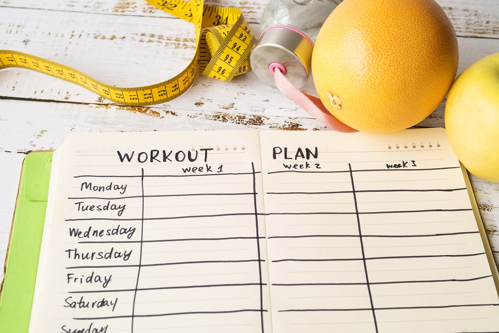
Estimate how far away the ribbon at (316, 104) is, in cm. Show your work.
Endpoints: (273, 69), (357, 132)
Real size: about 6.9 cm
Size in the image = sqrt((357 - 273)^2 + (132 - 69)^2) = 105 px
Focal length: about 760 px
Distance from the camera = focal length * real size / size in the image = 760 * 6.9 / 105 = 49.9 cm
